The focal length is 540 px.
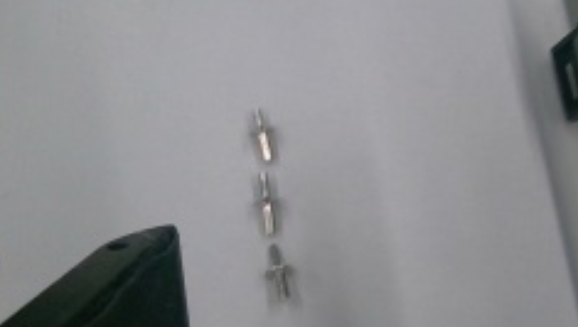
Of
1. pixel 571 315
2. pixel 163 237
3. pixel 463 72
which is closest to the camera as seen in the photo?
pixel 163 237

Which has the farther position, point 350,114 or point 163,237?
point 350,114

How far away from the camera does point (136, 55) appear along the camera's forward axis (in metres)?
0.191

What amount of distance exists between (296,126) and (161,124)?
4.4 centimetres

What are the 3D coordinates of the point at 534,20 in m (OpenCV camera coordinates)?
(0.089, -0.052, 0.187)

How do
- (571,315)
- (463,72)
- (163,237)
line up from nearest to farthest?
(163,237) → (571,315) → (463,72)

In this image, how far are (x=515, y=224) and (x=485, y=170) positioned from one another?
21mm

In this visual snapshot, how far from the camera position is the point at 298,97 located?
0.185 m

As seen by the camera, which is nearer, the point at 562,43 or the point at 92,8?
the point at 562,43

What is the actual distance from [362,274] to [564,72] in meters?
0.097

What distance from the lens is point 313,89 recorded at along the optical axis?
18.5cm

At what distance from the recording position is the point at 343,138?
7.10 inches

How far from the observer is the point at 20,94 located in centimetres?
19.0

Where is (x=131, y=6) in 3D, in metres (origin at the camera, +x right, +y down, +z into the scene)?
(-0.052, -0.052, 0.196)

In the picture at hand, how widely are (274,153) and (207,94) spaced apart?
30mm

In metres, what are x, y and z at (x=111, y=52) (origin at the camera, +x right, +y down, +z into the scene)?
(-0.057, -0.036, 0.192)

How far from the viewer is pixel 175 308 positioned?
8.2 cm

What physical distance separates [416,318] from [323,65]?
91mm

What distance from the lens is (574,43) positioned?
165mm

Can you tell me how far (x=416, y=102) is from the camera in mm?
182

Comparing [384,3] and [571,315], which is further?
[384,3]

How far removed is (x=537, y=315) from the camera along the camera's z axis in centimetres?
16.2

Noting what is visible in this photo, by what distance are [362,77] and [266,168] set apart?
45 mm
